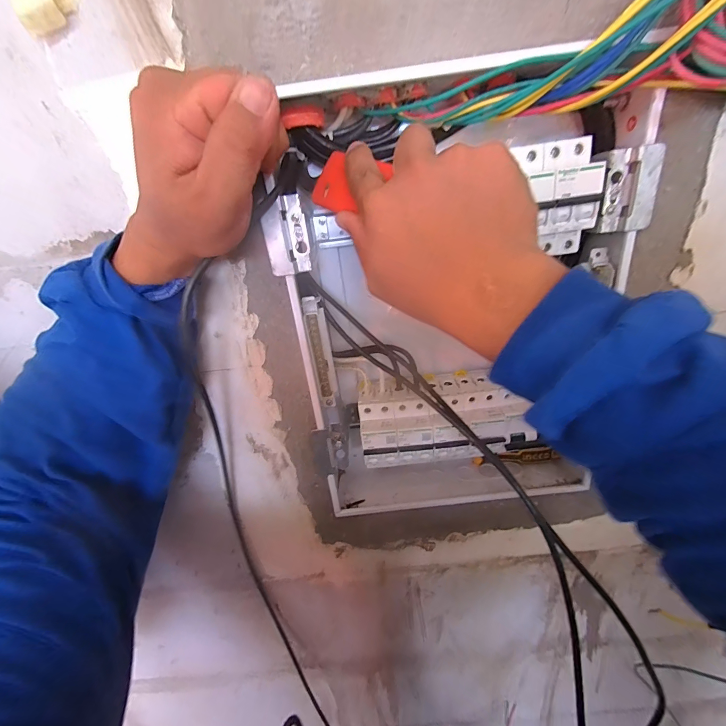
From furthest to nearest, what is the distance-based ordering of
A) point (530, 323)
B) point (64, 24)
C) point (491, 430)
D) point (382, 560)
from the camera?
point (382, 560) > point (491, 430) > point (64, 24) > point (530, 323)

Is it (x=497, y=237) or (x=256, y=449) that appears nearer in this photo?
(x=497, y=237)

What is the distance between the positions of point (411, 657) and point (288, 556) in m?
0.277

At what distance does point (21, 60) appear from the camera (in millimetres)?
224

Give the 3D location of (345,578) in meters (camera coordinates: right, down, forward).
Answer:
(-0.023, 0.280, 0.438)

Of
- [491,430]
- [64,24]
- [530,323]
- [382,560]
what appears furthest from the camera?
[382,560]

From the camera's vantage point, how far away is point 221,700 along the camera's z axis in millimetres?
541

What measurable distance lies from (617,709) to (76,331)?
2.826 feet

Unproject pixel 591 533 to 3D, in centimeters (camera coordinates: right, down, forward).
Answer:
(27.8, 20.7, 41.1)

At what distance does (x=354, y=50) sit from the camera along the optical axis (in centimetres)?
22.6

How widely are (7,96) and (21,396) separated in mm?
207

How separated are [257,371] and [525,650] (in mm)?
575

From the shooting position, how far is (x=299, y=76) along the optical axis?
0.759ft

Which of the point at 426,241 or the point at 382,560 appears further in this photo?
the point at 382,560

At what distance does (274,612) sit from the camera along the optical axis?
0.458 meters

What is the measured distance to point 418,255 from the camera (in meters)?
0.185

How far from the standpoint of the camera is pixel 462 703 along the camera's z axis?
21.80 inches

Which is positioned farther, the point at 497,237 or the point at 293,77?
the point at 293,77

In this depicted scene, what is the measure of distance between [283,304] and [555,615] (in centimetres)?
55.2

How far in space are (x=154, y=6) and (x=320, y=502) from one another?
43.0 cm

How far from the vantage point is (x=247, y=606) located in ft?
1.512

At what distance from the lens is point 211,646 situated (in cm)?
51.2

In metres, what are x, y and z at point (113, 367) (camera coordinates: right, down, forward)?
(-0.172, 0.003, 0.233)
